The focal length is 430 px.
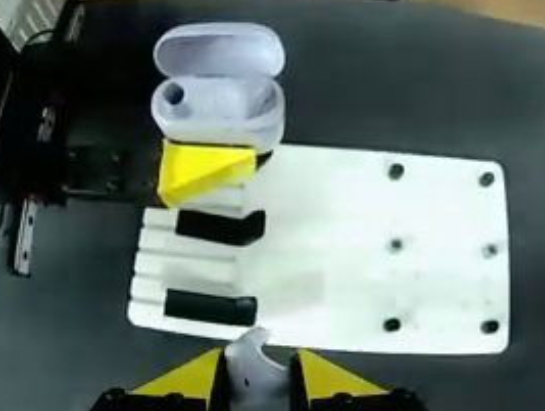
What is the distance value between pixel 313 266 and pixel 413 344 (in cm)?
9.6

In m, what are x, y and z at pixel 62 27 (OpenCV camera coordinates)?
(-0.103, -0.086, 0.181)

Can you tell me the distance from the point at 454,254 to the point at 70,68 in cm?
29.1

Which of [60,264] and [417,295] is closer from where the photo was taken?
[417,295]

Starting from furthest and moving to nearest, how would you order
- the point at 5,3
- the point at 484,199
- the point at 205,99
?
1. the point at 5,3
2. the point at 484,199
3. the point at 205,99

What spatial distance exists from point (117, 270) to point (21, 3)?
0.284 metres

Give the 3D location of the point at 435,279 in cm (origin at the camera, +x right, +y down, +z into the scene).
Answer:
(12.5, 5.7, 31.2)

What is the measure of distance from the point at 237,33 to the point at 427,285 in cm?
24.2

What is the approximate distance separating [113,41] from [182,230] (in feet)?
0.790

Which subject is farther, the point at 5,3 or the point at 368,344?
the point at 5,3

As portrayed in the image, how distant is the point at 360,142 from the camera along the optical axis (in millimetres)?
360

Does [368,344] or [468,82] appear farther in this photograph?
[468,82]

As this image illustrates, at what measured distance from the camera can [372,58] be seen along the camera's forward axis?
38.8 centimetres

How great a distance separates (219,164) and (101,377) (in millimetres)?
240

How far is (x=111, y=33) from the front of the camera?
0.419 metres

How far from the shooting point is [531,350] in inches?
11.52

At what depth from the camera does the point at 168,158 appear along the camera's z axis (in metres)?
0.160

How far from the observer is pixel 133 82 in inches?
7.46

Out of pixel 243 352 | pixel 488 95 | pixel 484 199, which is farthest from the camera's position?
pixel 488 95

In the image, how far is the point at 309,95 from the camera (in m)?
0.378

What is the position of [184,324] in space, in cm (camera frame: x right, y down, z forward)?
(-6.6, 8.9, 31.3)

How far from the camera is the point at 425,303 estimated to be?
307mm

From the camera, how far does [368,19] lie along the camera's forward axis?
0.404m
